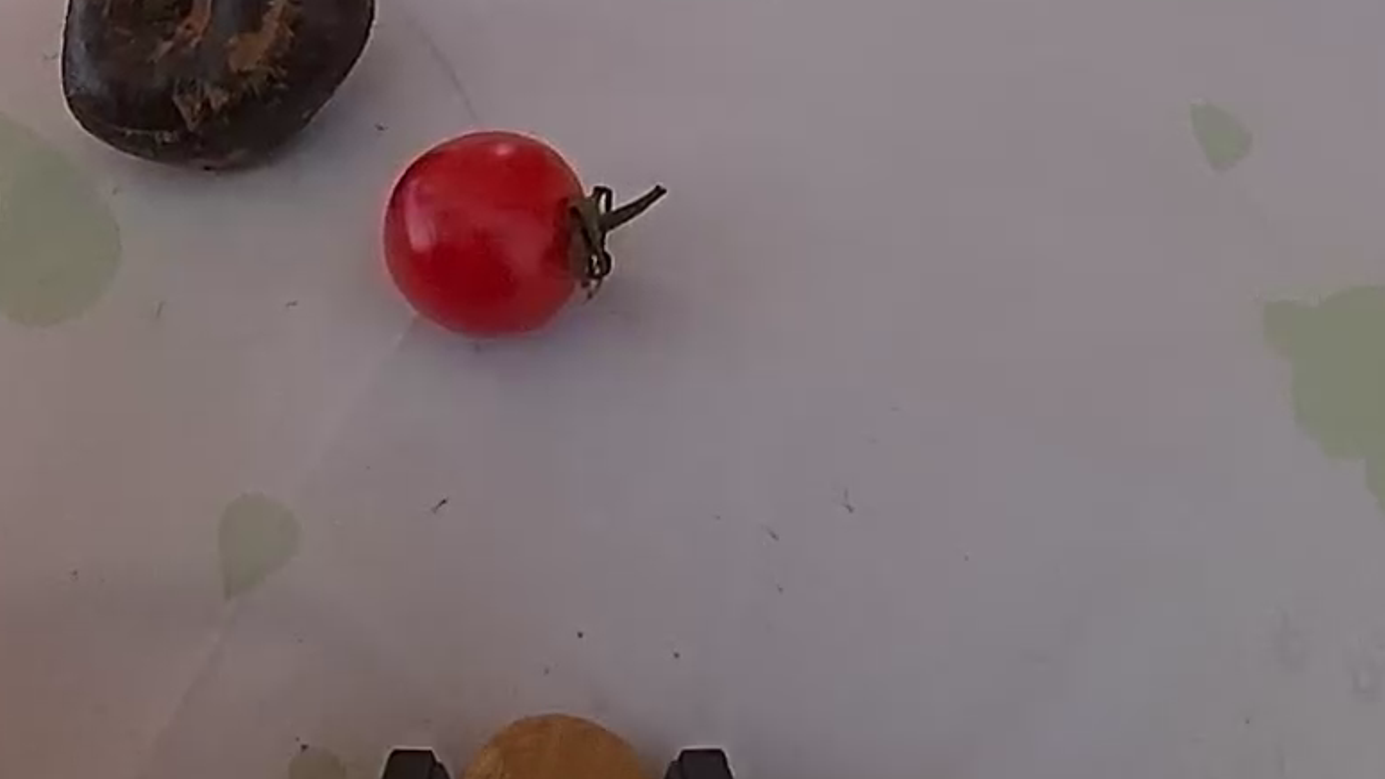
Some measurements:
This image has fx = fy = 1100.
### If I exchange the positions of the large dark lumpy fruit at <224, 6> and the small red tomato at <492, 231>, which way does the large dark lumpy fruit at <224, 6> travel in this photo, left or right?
Right

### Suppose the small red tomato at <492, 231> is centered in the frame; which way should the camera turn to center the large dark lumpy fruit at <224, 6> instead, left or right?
Left

